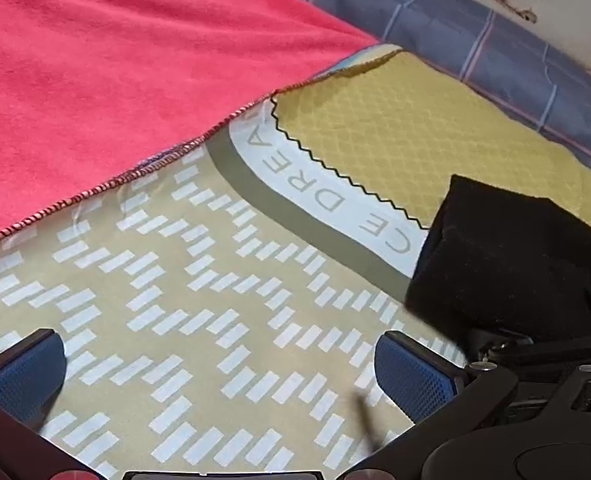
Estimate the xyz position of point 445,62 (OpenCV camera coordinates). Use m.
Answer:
(0.277, -0.312, 0.841)

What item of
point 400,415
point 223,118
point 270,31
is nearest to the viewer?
point 400,415

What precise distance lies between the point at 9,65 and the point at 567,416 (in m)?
0.271

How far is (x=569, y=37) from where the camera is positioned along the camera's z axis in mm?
1248

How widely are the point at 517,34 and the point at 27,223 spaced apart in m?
1.198

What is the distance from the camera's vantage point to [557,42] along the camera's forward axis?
1205mm

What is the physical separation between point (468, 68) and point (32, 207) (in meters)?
0.826

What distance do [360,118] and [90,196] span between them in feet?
0.709

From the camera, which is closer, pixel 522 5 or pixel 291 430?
pixel 291 430

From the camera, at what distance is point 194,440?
0.138m

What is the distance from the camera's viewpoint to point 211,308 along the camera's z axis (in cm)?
18.7

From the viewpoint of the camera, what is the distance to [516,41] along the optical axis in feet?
3.273

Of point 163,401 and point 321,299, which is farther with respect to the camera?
point 321,299

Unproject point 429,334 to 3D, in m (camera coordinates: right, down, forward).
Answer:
(0.062, 0.043, 0.224)

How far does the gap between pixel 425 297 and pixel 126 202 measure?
0.461ft

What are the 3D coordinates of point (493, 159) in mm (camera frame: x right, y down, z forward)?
(156, -60, 369)

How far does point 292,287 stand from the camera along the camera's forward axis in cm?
21.5

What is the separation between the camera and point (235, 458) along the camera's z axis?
0.139 metres

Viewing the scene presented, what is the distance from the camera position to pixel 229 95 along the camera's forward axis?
1.012ft

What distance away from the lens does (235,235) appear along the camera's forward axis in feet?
0.747

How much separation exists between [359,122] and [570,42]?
4.234 feet

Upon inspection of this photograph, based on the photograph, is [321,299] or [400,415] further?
[321,299]

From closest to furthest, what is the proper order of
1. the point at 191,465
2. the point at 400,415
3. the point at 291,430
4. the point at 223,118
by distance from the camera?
the point at 191,465 < the point at 291,430 < the point at 400,415 < the point at 223,118
